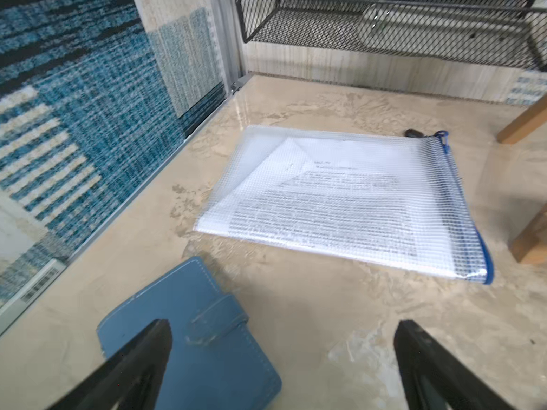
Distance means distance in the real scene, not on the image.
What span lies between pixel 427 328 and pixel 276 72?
41.1cm

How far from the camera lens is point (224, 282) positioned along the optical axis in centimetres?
18.0

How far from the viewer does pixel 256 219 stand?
20.1cm

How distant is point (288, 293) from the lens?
170 mm

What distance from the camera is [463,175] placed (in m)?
0.22

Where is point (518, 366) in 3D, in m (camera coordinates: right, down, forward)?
(0.143, 0.088, 0.132)

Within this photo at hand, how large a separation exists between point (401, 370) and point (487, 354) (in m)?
0.09

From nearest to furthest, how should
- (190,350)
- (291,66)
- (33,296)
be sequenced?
(190,350)
(33,296)
(291,66)

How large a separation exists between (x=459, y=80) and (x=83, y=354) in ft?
1.62

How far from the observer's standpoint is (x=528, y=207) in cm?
19.3

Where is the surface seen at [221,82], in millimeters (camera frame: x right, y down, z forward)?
(-92, -207, 423)

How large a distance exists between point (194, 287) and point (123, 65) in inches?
10.88

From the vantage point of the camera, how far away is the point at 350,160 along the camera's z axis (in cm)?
23.9

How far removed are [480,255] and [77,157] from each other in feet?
1.25

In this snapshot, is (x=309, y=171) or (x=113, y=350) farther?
(x=309, y=171)

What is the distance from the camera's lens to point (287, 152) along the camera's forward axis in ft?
0.84

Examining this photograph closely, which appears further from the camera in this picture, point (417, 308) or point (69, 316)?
point (69, 316)

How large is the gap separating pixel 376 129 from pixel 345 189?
118mm

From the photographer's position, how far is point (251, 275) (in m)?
0.18

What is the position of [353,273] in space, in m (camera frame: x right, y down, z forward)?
(0.059, 0.047, 0.173)

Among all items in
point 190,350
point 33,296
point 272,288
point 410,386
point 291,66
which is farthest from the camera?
point 291,66

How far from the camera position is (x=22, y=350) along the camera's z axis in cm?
17.0
